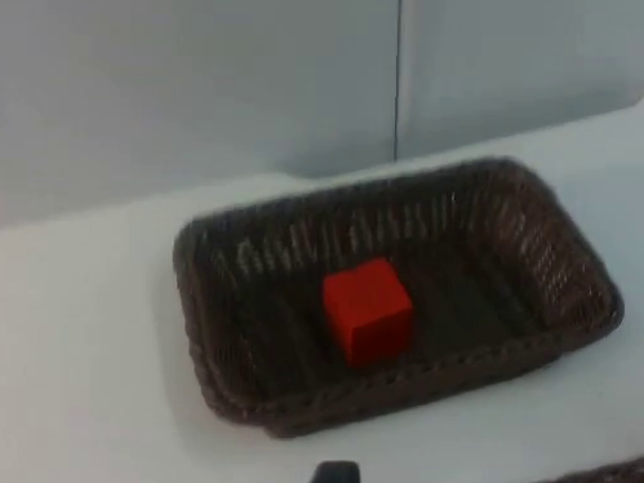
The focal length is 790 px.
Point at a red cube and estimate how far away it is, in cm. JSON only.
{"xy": [368, 305], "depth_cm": 54.4}
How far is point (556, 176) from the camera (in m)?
0.74
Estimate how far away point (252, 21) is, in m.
0.63
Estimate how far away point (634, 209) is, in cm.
71.5
